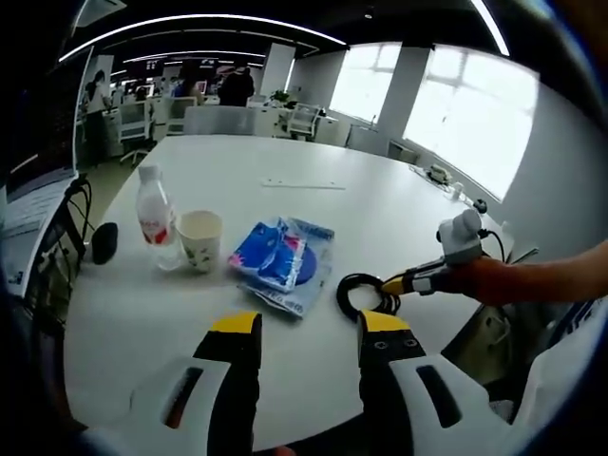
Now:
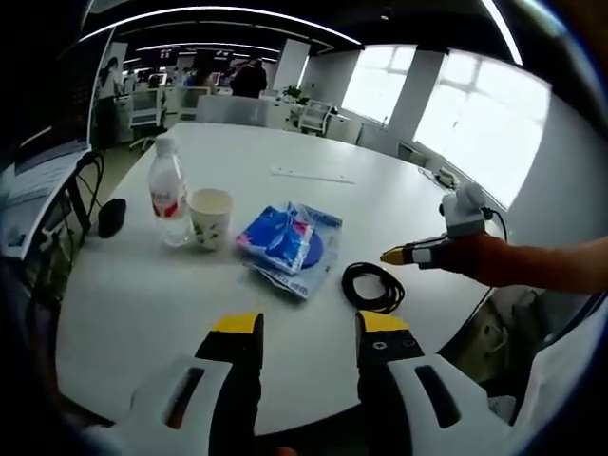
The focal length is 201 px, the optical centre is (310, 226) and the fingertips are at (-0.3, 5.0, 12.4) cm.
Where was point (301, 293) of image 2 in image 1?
[296, 310]
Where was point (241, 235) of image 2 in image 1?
[233, 254]
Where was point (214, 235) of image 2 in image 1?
[206, 258]
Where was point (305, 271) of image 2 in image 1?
[299, 287]
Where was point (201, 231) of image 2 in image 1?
[193, 255]
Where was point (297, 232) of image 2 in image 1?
[289, 247]
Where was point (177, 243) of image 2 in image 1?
[170, 267]
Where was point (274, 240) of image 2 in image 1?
[266, 260]
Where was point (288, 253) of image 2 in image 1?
[281, 270]
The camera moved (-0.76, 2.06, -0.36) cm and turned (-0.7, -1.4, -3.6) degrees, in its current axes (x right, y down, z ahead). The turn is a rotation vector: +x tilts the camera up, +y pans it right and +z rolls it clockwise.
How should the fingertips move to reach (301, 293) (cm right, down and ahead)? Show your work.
In image 1: (296, 310)
Lens distortion: too large to triangulate
Estimated depth: about 26.3 cm
Right of the camera: about -1.1 cm
Down from the camera: about 9.1 cm
From the fingertips = (right, down, depth) - fingertips = (-1.1, 9.1, 26.3) - (-0.3, 5.0, 12.4) = (-0.8, 4.1, 13.9) cm
Would closing now pinch that exact spot? no
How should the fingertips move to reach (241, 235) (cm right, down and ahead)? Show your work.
In image 1: (233, 254)
Lens distortion: too large to triangulate
Estimated depth: about 31.4 cm
Right of the camera: about -11.1 cm
Down from the camera: about 1.4 cm
From the fingertips = (right, down, depth) - fingertips = (-11.1, 1.4, 31.4) - (-0.3, 5.0, 12.4) = (-10.8, -3.6, 19.0) cm
Would closing now pinch that exact spot? no
